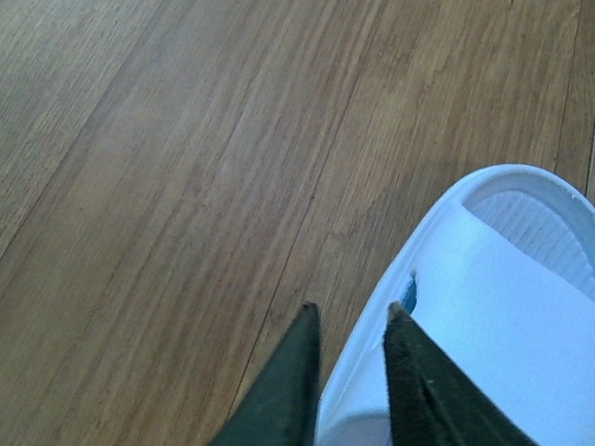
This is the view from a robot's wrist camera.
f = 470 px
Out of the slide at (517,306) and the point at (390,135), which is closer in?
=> the slide at (517,306)
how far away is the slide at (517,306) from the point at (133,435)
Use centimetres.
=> roughly 14.4 cm
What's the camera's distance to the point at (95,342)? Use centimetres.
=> roughly 18.6 cm
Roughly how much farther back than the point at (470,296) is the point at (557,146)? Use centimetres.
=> roughly 8.4 cm
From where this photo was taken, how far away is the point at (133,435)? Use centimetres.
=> roughly 17.6 cm
